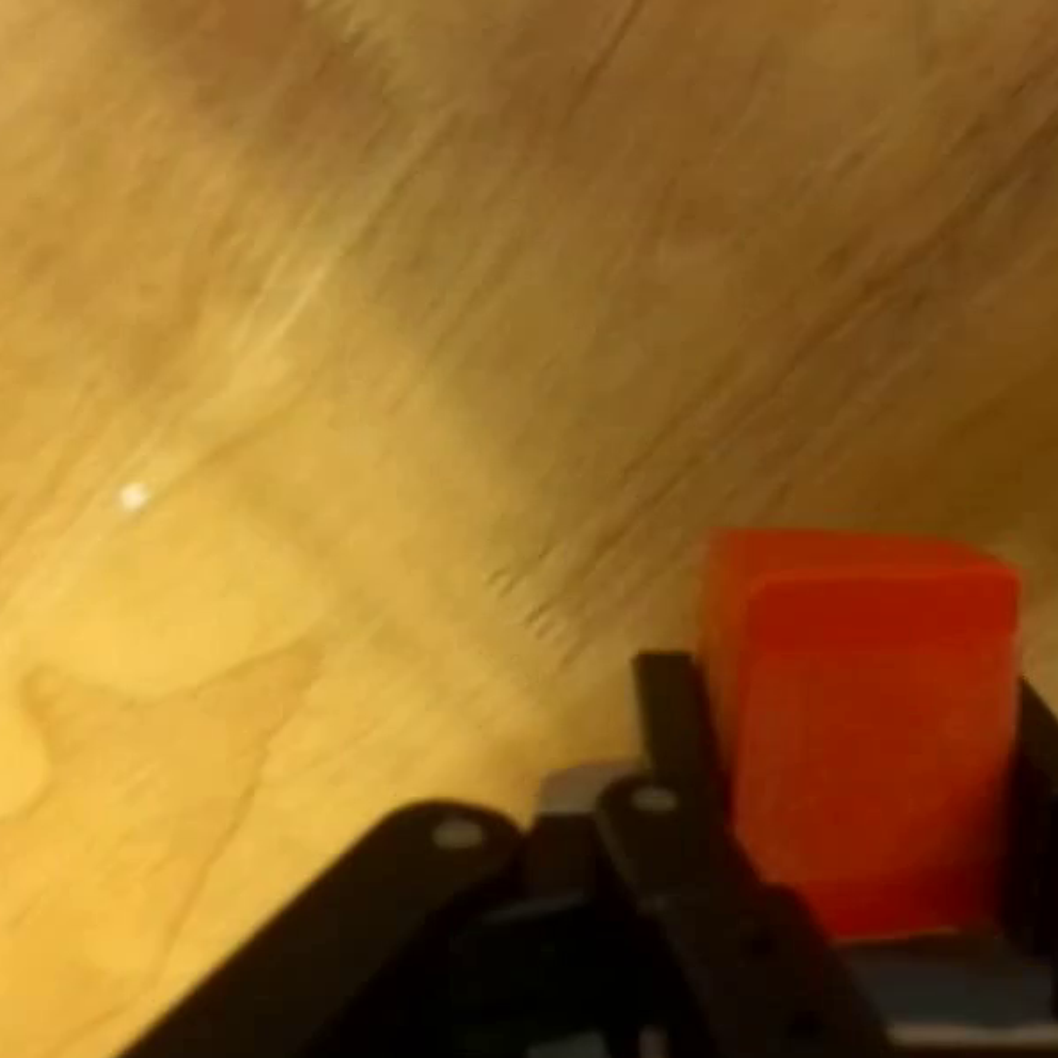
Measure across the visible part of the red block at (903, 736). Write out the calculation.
Real size ~ 3.3 cm
Edges: (719, 736), (1016, 736)
Apparent size = 1016 - 719 = 297 px
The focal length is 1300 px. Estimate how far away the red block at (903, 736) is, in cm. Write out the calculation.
Distance = focal length * real size / apparent size = 1300 * 3.3 / 297 = 14.4 cm
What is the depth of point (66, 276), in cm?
21.9
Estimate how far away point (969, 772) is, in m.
0.143
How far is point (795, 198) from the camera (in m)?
0.195
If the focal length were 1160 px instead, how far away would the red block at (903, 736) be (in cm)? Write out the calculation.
Distance = focal length * real size / apparent size = 1160 * 3.3 / 297 = 12.9 cm
